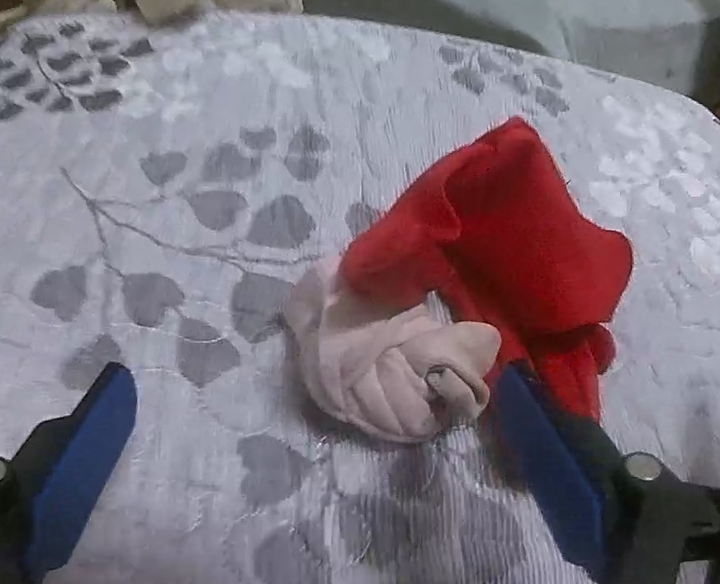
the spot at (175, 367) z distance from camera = 15 cm
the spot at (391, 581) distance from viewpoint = 12 cm
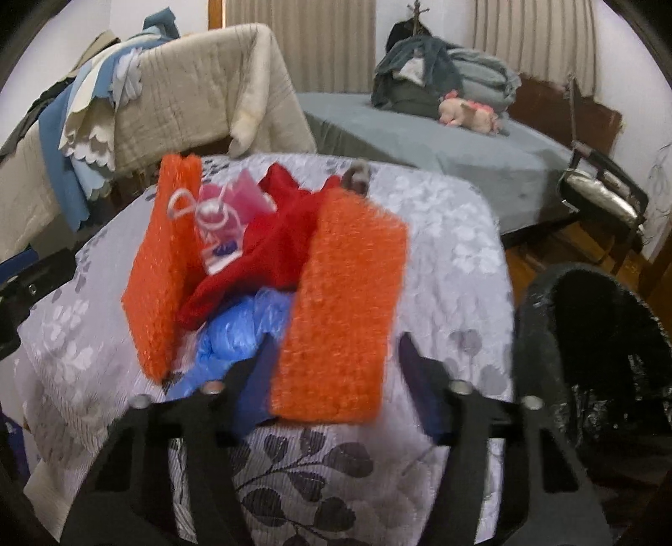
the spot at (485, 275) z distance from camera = 21 cm
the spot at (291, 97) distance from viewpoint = 49 cm
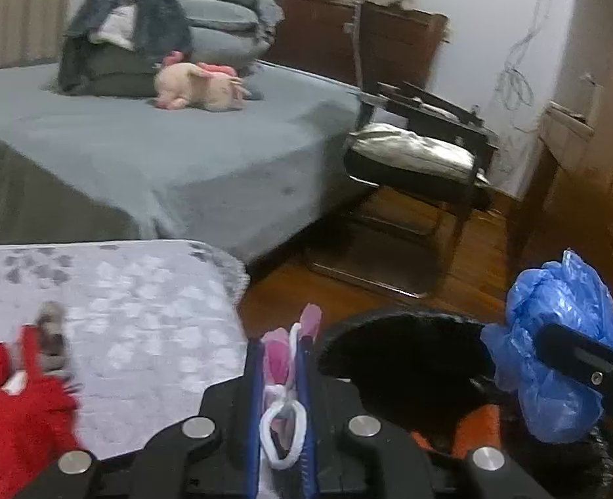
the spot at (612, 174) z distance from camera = 75 cm
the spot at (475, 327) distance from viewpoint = 44 cm
